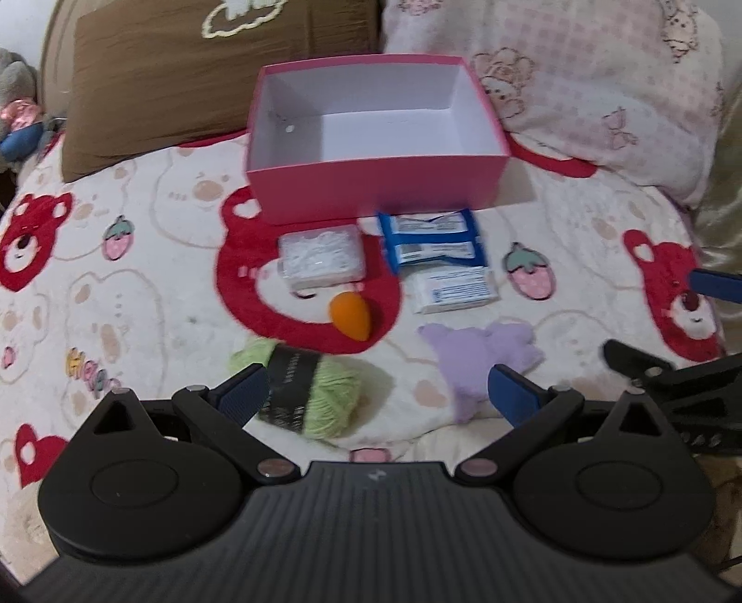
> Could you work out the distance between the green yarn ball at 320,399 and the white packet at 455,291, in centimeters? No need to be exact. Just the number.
18
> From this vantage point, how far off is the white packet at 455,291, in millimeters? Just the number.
369
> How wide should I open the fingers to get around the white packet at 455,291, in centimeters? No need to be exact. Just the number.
5
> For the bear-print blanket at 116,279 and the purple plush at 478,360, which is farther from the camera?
bear-print blanket
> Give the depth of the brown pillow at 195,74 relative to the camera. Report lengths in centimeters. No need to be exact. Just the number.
41
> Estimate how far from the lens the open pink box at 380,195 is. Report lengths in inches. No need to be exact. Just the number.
15
